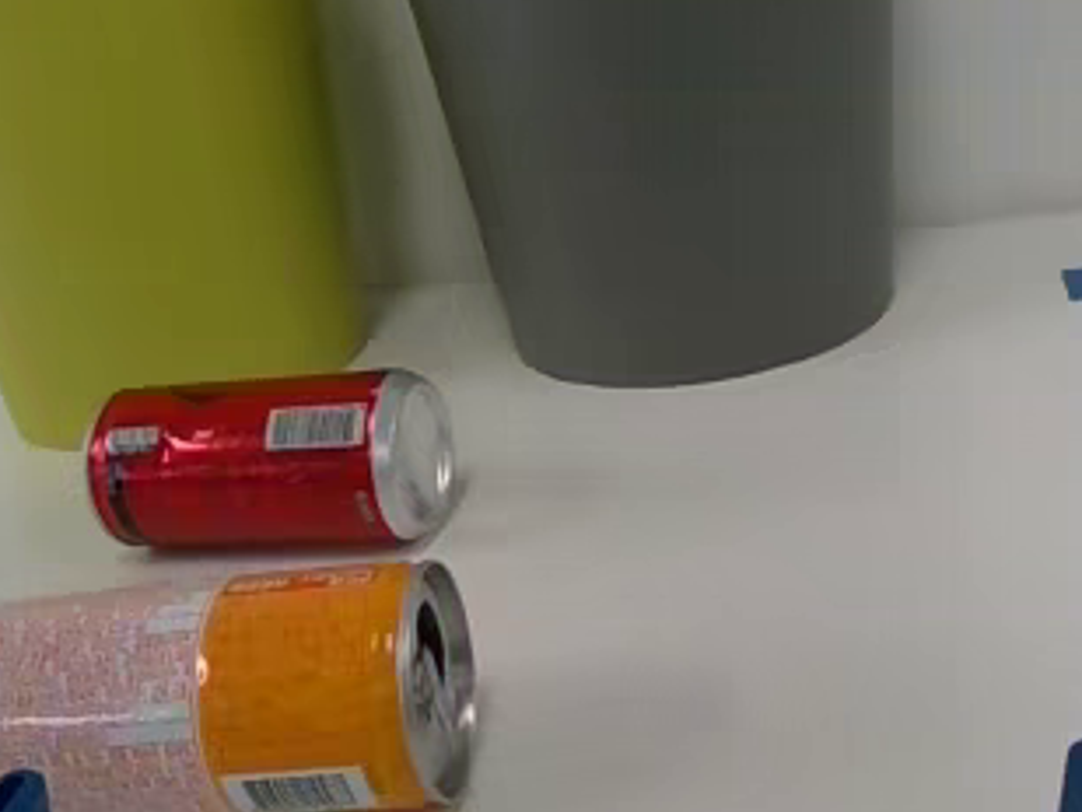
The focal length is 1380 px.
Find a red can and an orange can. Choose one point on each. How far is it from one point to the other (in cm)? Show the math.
Red can: at (267, 467), depth: about 40.6 cm
Orange can: at (162, 698), depth: about 28.2 cm
Gap across the image: about 4.2 cm
Depth gap = 40.6 - 28.2 = 12.4 cm
Total distance = sqrt(gap across the image^2 + depth gap^2) = sqrt(4.2^2 + 12.4^2) = 13.1 cm
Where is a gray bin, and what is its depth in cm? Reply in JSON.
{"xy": [656, 33], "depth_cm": 45.1}
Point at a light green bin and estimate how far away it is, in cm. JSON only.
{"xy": [96, 117], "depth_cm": 49.2}
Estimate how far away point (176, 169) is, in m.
0.511
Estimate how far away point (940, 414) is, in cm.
44.2
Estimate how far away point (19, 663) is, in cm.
29.3
